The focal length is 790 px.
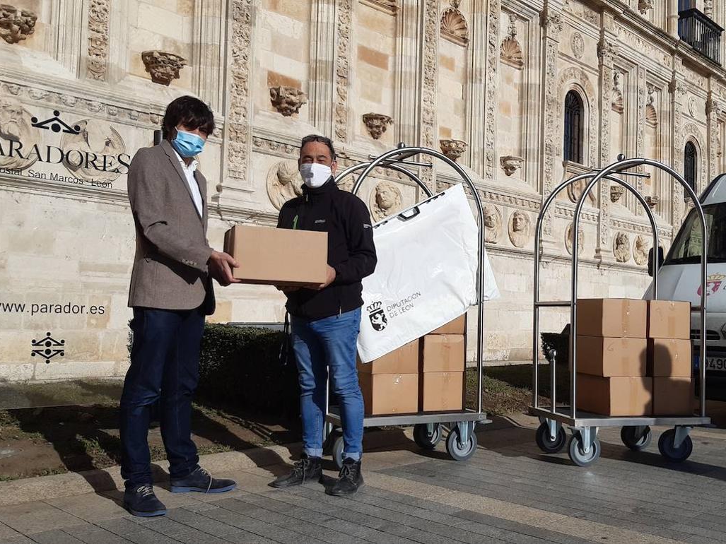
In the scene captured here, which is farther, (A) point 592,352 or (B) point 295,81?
(B) point 295,81

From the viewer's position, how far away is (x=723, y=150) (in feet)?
89.5

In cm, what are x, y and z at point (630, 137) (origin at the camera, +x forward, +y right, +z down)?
(2202, 747, -376)

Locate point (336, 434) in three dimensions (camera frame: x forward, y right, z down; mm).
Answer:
(5873, -199, 1205)

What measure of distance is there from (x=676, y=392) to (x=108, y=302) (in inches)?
262

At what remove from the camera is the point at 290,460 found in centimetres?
581

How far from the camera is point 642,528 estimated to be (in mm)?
4268

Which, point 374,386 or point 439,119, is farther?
point 439,119

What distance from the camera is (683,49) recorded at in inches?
953

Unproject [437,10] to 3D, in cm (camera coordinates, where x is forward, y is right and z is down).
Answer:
(1539, 146, -510)

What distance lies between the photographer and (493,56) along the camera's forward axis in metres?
17.0

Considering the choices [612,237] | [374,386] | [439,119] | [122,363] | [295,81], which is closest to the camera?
[374,386]

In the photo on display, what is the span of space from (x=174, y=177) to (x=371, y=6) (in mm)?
10908

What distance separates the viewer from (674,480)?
18.3ft

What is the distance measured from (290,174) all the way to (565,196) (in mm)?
8991

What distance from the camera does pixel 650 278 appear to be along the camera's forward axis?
21.9m

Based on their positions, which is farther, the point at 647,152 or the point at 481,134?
the point at 647,152

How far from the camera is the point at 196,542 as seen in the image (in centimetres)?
383

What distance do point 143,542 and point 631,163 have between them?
5078mm

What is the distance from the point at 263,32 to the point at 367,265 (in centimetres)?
853

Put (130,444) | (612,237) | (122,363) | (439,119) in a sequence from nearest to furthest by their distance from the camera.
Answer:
1. (130,444)
2. (122,363)
3. (439,119)
4. (612,237)

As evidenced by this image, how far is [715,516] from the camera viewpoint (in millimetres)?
4549

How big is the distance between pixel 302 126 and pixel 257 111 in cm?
87
